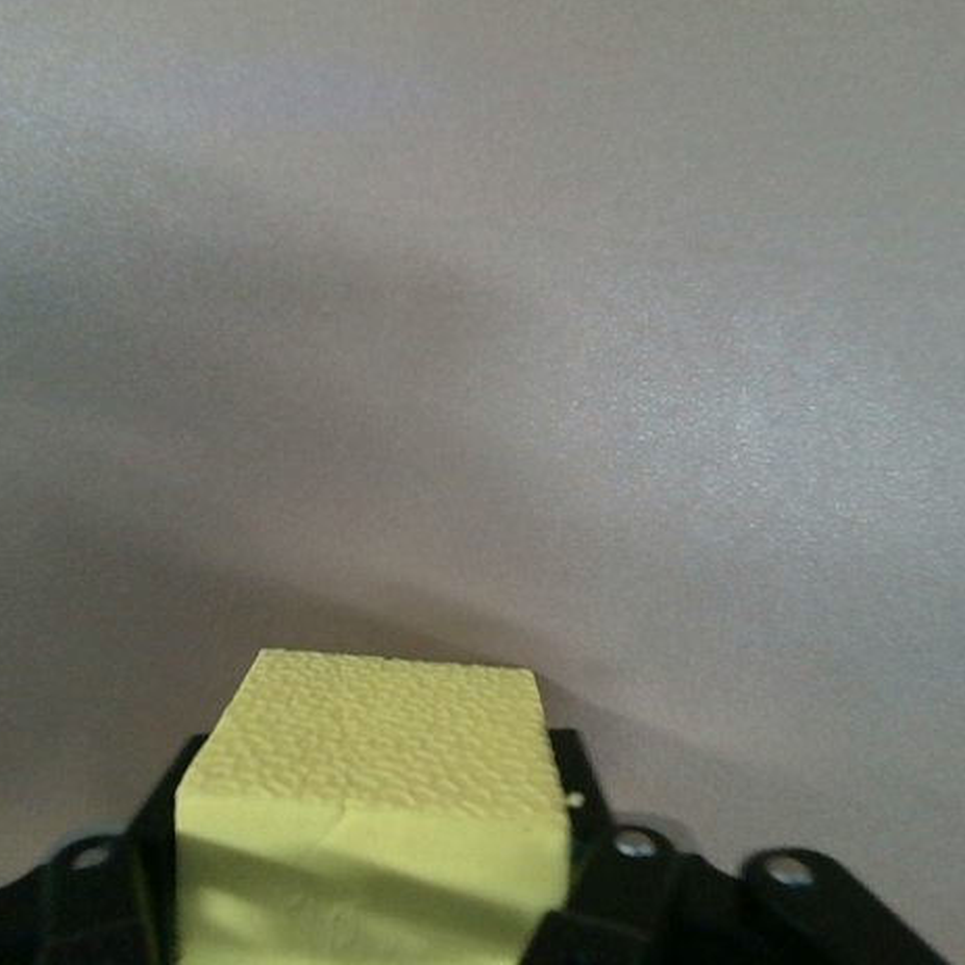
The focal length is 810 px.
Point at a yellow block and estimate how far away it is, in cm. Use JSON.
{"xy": [372, 813], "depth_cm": 11.7}
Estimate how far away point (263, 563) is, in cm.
17.1
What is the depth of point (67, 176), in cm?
16.0
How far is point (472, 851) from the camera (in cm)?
11.7
